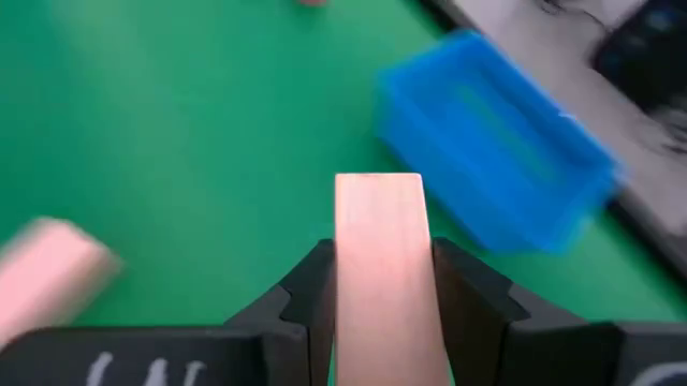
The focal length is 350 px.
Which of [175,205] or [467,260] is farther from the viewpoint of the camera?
[175,205]

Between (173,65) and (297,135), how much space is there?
0.11 metres

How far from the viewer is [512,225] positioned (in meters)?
0.21

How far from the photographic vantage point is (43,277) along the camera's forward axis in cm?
16.4

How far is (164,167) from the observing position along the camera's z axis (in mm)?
229

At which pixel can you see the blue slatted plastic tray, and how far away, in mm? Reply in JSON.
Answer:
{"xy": [505, 176], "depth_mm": 292}

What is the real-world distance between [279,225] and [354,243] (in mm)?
145

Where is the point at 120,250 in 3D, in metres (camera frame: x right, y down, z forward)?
(-0.132, 0.033, 0.202)

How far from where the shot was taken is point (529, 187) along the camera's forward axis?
288 mm

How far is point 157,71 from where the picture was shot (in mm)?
259

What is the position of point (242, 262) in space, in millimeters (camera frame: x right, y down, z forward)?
(-65, 43, 216)

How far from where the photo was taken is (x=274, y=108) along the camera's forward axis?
27.2 cm

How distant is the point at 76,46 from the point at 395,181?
0.28 m

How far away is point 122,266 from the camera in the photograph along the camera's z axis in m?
0.20

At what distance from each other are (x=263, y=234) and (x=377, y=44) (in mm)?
219

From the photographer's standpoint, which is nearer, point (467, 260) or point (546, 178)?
point (467, 260)

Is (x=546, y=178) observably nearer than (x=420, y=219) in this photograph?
No

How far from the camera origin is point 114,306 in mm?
189
